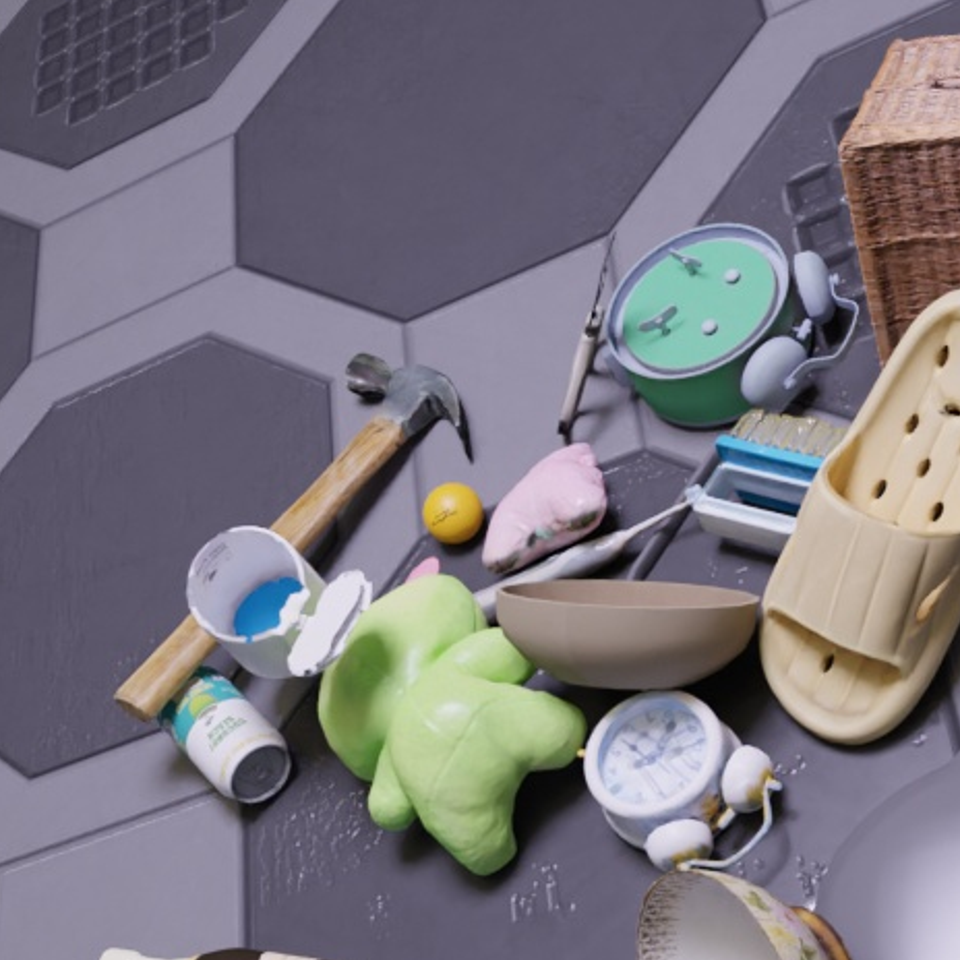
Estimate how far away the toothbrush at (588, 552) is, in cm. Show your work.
Edge pixels: (478, 606), (700, 497)
Actual size across the line of sight ~ 15.7 cm
Size in the image = sqrt((700 - 478)**2 + (606 - 497)**2) = 247 px
Focal length ~ 1900 px
Depth = focal length * actual size / size in the image = 1900 * 15.7 / 247 = 120.8 cm
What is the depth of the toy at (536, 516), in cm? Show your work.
Edge pixels: (480, 554), (607, 494)
Actual size across the line of sight ~ 9.1 cm
Size in the image = sqrt((607 - 480)**2 + (554 - 494)**2) = 140 px
Depth = focal length * actual size / size in the image = 1900 * 9.1 / 140 = 123.5 cm
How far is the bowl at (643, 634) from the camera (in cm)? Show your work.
Edge pixels: (495, 619), (755, 632)
Actual size across the line of sight ~ 15.1 cm
Size in the image = sqrt((755 - 495)**2 + (632 - 619)**2) = 260 px
Depth = focal length * actual size / size in the image = 1900 * 15.1 / 260 = 110.3 cm
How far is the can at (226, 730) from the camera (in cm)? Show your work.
Edge pixels: (181, 694), (280, 792)
Actual size across the line of sight ~ 9.3 cm
Size in the image = sqrt((280 - 181)**2 + (792 - 694)**2) = 139 px
Depth = focal length * actual size / size in the image = 1900 * 9.3 / 139 = 127.1 cm
